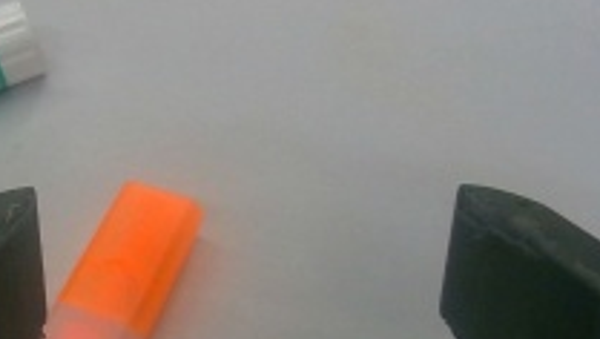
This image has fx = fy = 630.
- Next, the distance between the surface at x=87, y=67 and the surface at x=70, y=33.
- 2.1 centimeters
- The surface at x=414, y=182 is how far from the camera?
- 19.3 centimeters
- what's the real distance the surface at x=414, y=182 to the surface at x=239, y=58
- 7.5 centimeters
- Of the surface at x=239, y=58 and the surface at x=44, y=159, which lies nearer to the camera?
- the surface at x=44, y=159
